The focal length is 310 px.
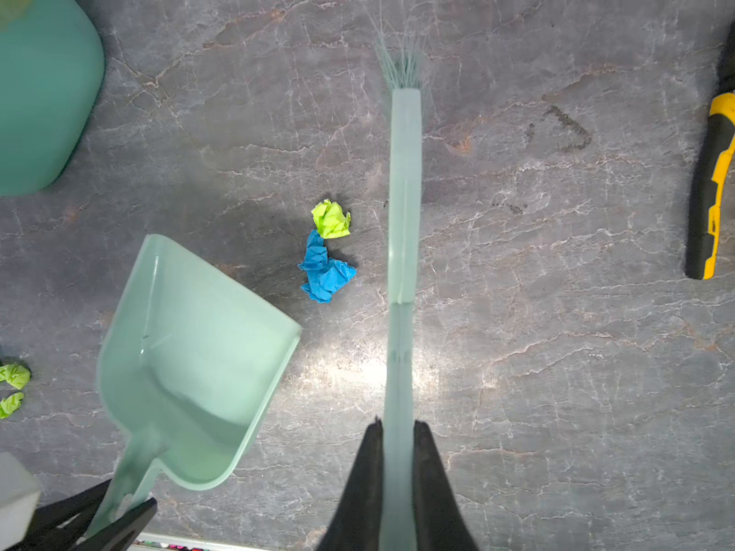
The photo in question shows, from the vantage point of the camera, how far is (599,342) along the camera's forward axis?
252mm

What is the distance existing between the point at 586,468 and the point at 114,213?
1.648 ft

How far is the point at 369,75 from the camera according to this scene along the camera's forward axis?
250mm

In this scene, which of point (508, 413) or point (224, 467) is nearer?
point (224, 467)

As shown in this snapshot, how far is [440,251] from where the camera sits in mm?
265

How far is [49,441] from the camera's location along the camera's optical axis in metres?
0.398

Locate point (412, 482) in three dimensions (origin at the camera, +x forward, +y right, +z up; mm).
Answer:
(73, 11, -45)

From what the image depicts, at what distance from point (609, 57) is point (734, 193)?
138mm

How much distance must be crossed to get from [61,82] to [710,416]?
0.600 meters

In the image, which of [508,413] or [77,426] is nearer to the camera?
[508,413]

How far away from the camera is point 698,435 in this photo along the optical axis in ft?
0.818

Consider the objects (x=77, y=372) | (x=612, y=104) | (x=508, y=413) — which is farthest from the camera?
(x=77, y=372)

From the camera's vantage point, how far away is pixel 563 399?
10.51 inches

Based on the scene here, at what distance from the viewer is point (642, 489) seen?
26.8cm

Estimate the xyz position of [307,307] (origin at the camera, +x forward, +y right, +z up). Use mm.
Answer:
(300, -55, -28)

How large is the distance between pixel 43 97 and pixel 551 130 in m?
0.399

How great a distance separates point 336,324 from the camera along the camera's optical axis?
29.8 cm

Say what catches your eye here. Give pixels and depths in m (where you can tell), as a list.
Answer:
- brush [404,191]
- table [569,357]: 0.259 m
- dustpan [186,361]: 0.259 m
